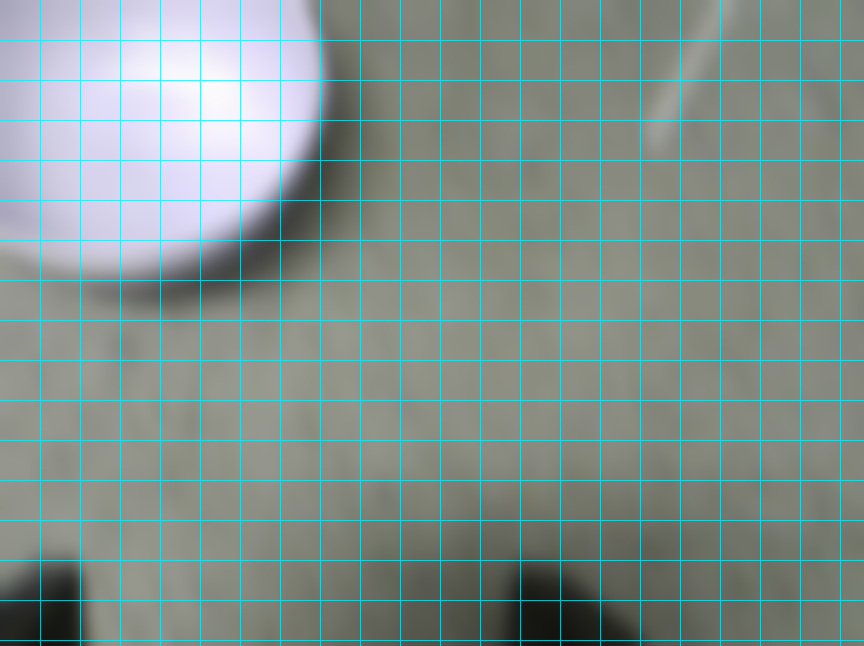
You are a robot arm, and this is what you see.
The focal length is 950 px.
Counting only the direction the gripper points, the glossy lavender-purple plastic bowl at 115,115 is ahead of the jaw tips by two hundred sixty-four millimetres.
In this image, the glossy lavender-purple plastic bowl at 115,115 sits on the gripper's left.
